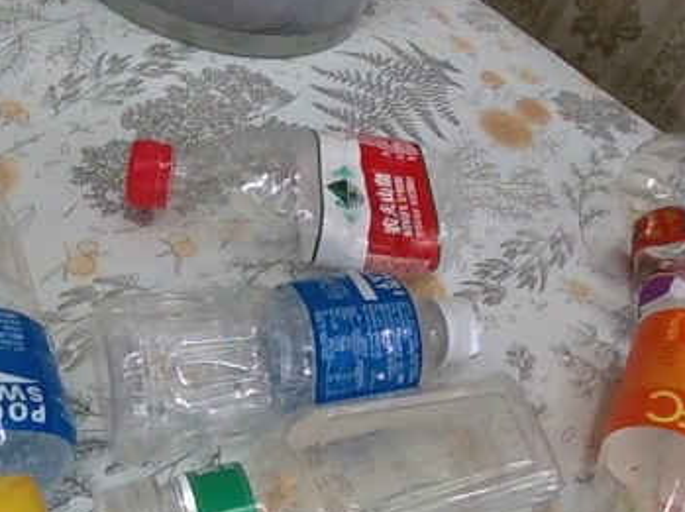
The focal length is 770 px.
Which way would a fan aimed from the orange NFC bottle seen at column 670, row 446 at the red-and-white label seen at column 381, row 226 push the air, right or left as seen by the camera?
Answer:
left
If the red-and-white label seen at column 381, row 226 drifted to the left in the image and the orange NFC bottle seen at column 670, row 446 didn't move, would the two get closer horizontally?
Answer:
no
